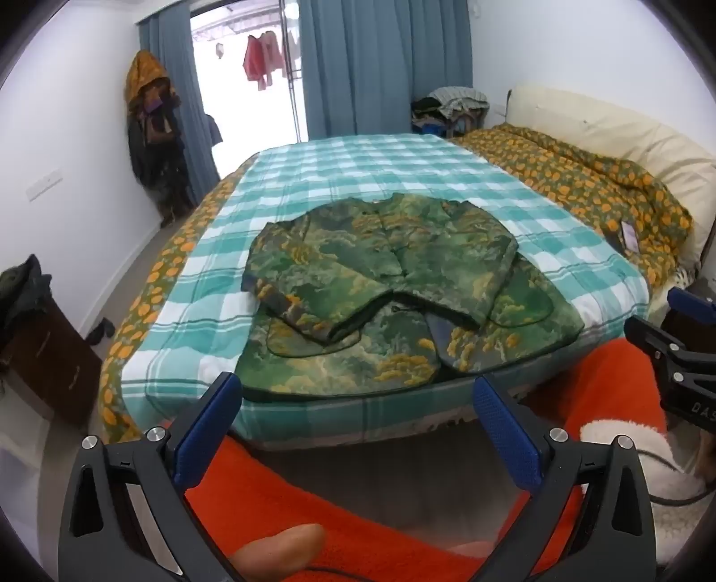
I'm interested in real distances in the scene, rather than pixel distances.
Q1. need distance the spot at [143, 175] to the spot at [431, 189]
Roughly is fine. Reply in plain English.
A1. As the crow flies, the spot at [143, 175] to the spot at [431, 189] is 2.34 m.

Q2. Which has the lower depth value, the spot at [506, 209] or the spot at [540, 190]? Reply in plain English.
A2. Out of the spot at [506, 209] and the spot at [540, 190], closest to the camera is the spot at [506, 209].

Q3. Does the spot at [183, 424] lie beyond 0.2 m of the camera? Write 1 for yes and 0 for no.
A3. 0

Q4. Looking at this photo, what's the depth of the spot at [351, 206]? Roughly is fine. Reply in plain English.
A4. The distance from the camera to the spot at [351, 206] comes out to 0.70 m.

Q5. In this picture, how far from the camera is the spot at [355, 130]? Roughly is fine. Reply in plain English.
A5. Relative to the camera, the spot at [355, 130] sits at a depth of 2.22 m.

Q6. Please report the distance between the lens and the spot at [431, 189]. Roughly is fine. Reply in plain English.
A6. The distance between the lens and the spot at [431, 189] is 0.87 m.

